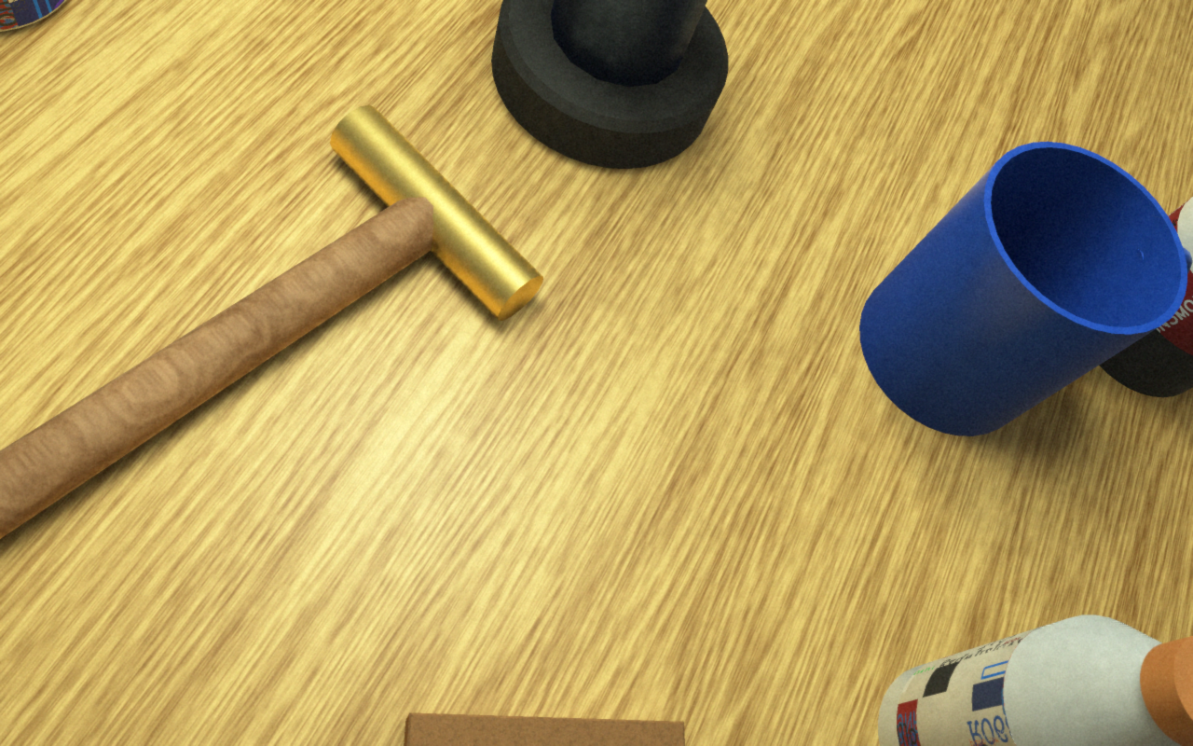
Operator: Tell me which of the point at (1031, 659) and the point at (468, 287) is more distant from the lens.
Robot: Probably the point at (468, 287).
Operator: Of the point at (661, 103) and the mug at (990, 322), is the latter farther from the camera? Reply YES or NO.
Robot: NO
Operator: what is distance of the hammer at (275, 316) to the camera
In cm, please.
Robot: About 37.9 cm from the camera.
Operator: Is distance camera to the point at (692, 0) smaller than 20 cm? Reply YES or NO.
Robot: NO
